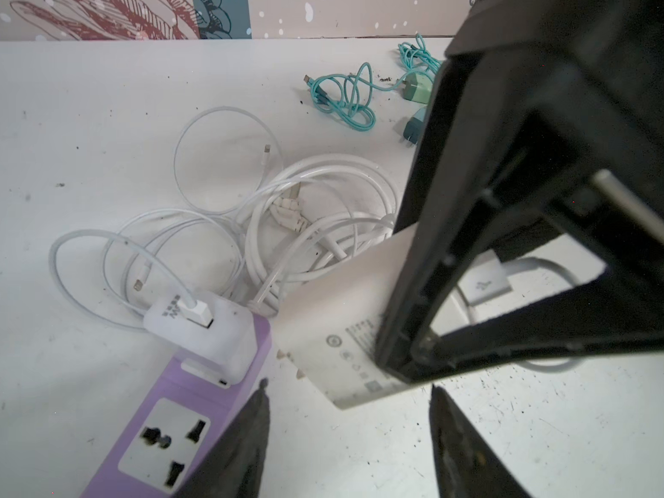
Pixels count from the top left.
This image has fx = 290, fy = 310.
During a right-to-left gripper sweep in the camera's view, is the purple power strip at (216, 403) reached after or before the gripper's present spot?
After.
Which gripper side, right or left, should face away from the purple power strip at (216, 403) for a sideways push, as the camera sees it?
Right.
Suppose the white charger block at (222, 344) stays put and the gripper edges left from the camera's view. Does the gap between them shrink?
Yes.
